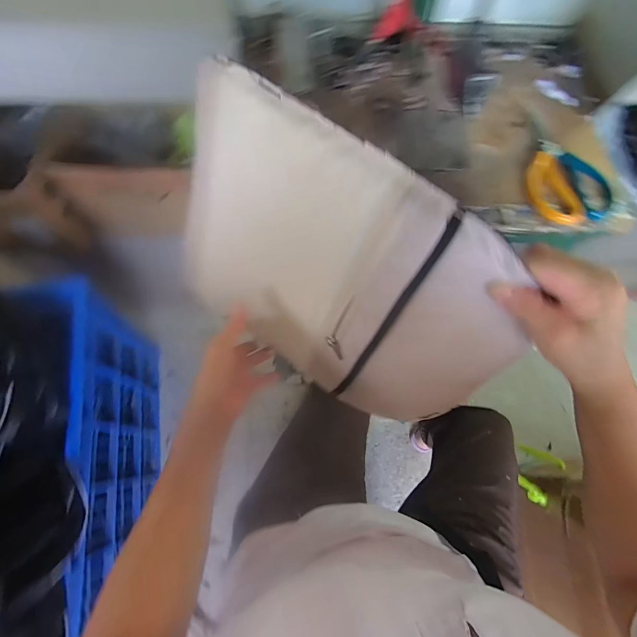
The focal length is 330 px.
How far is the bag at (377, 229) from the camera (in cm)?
33.1
